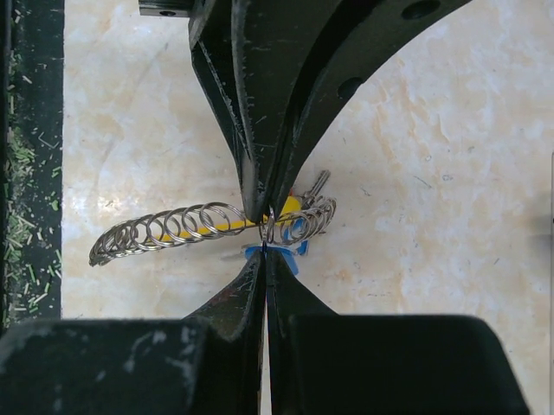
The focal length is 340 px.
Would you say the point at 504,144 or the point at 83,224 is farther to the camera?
the point at 504,144

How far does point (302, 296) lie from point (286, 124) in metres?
0.058

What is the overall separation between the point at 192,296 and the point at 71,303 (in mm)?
81

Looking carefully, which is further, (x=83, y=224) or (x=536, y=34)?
(x=536, y=34)

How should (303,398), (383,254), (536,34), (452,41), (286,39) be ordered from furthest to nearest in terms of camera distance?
1. (536,34)
2. (452,41)
3. (383,254)
4. (286,39)
5. (303,398)

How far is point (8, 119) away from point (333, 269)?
0.873ft

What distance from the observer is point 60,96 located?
251 mm

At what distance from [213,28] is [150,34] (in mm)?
177

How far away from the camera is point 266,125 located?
10.8 centimetres

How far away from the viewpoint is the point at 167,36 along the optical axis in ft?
0.834

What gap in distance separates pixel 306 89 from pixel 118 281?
202 mm

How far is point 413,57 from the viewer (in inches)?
11.80

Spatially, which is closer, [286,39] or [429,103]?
[286,39]

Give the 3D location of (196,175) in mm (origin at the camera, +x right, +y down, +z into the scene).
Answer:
(-60, -26, 254)

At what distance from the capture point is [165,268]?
24.6cm

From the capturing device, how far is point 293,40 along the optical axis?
0.077 metres

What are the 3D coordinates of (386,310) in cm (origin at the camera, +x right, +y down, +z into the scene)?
(9.2, 8.4, 28.2)

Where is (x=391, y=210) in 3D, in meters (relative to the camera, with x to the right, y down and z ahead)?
(0.097, 0.000, 0.287)

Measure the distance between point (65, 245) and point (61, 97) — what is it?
112 mm

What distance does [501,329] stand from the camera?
1.005 ft

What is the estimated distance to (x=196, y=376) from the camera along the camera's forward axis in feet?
0.122

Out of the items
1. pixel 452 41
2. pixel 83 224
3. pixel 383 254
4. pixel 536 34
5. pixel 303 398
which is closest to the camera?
pixel 303 398

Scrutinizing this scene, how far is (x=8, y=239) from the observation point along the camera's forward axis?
23.7cm
